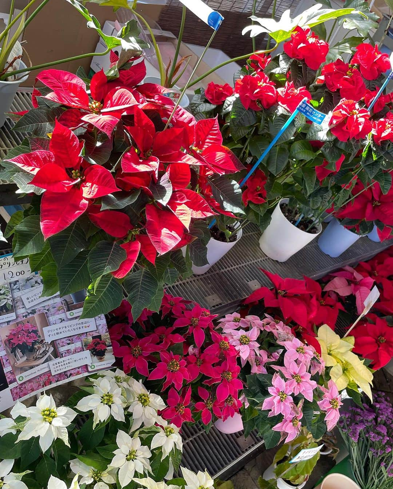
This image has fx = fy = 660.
Input: Quick one: depth of the potted plant near x=179, y=360, in centimeters? Digits only.
Output: 100.3
Input: Quick one: depth of the spot at x=212, y=18, in centimeters? Digits only.
Output: 78.2
Input: Quick one: depth of the light blue plastic pot near x=336, y=239, in centimeters? Digits only.
Output: 151.9
Input: Quick one: depth of the spot at x=234, y=99, in centimeters? Digits only.
Output: 105.4
Input: Quick one: depth of the small white pot near x=284, y=237, in centimeters? Digits only.
Output: 138.3
Input: Quick one: depth of the spot at x=250, y=88, in centimeters? Digits only.
Output: 102.8
Input: Find out if the spot at x=37, y=378 is farther than 42 cm from the camera
(Y/N)
Output: Y
Input: Find the distance between the potted plant near x=179, y=360 and the light blue plastic pot near x=336, y=239. Use centimeters. Digits only.
Output: 65.1
